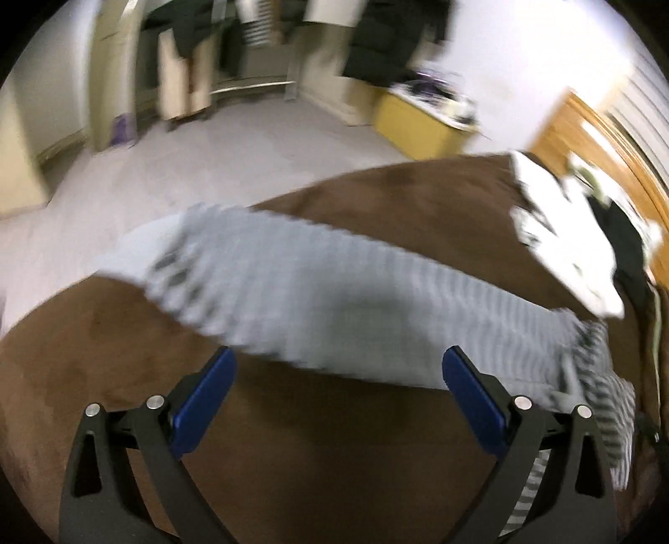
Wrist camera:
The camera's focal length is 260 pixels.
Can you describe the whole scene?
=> A gripper with two padded fingers reaches over a bed with a brown cover, where a grey striped cloth lies spread out. More white and dark fabric is heaped near the wooden headboard. Behind the bed are a small yellow cabinet with items on top, hanging clothes and a pale floor.
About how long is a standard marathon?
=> A standard marathon is about 42.2 kilometres long.
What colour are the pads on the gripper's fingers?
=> Dark blue
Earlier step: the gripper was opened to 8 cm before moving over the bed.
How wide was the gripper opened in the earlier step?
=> It was opened to 8 cm.
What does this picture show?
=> A two-fingered gripper is held above a bed on which a grey striped piece of fabric is spread out.
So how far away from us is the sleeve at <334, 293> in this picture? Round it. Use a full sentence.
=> The range from the camera to the sleeve at <334, 293> is 8 inches.
